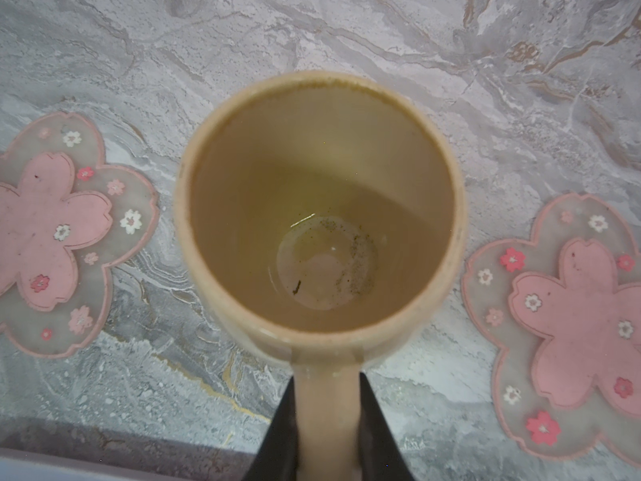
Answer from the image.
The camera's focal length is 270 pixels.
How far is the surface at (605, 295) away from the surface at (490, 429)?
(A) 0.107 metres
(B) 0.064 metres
A
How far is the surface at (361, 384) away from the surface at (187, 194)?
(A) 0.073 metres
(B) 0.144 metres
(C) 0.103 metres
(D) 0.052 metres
A
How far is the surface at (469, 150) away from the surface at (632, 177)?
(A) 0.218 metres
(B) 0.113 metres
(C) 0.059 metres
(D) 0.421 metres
B
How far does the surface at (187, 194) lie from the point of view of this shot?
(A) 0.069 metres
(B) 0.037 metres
A
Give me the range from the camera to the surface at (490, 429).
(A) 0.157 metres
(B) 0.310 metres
A
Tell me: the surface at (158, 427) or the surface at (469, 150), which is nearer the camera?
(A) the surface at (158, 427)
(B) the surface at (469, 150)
A
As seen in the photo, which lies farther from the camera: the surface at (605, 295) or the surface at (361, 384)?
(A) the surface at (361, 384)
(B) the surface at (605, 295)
B
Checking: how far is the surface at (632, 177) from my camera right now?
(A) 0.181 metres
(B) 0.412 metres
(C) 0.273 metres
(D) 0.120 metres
A
